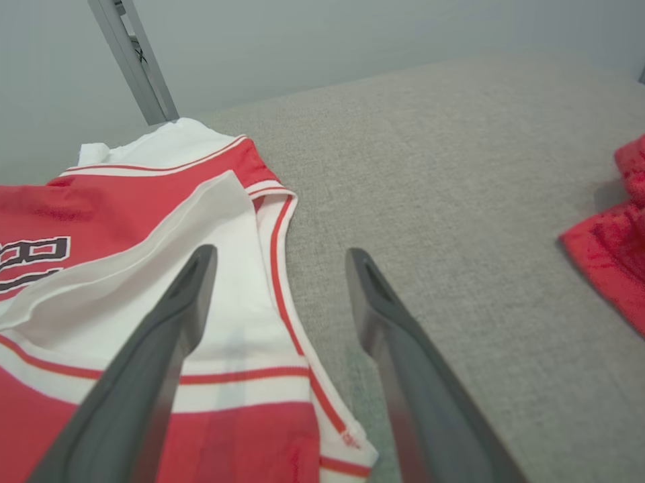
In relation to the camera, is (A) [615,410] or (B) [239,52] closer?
(A) [615,410]

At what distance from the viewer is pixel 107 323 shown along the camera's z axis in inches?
5.84

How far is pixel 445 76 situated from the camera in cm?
32.9

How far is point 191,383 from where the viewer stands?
0.13 metres

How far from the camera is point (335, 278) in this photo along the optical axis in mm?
160

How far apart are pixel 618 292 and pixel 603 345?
25 millimetres

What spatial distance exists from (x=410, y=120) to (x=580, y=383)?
0.666 feet

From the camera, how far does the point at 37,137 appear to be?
595 mm

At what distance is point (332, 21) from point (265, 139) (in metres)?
0.44

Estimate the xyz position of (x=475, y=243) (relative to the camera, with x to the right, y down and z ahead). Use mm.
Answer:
(74, 1, 171)

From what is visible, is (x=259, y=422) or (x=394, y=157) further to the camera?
(x=394, y=157)

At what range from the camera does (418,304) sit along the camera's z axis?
0.15 meters

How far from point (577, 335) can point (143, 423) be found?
0.503ft

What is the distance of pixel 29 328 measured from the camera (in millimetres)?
132

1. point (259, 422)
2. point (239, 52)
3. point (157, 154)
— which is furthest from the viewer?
point (239, 52)

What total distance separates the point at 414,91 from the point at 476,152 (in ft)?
0.38

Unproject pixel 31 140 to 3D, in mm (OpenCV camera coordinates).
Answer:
(-593, -208, 596)

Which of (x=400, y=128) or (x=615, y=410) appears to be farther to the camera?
(x=400, y=128)

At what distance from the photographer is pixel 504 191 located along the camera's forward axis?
19.5cm

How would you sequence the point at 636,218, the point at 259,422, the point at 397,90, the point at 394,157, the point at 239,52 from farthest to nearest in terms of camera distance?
the point at 239,52, the point at 397,90, the point at 394,157, the point at 636,218, the point at 259,422

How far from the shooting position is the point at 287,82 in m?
0.63

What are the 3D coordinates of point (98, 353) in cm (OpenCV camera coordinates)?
(-10.1, 5.1, 13.7)

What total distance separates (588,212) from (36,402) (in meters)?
0.27
